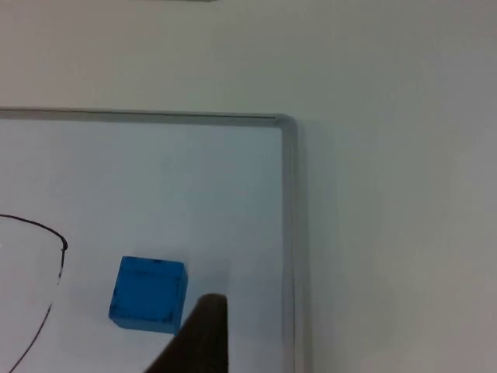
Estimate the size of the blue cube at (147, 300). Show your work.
Actual size ≈ 5.9 cm
Edges: (144, 330), (153, 259)
Apparent size = √((153 − 144)² + (330 − 259)²) = 72 px
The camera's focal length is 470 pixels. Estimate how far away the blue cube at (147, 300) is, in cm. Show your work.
Distance = focal length × actual size ÷ apparent size = 470 × 5.9 ÷ 72 = 38.5 cm
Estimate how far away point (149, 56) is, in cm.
55.9
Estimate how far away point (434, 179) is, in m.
0.483
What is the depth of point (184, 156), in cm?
49.0
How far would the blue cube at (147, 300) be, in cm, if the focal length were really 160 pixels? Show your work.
Distance = focal length × actual size ÷ apparent size = 160 × 5.9 ÷ 72 = 13.1 cm
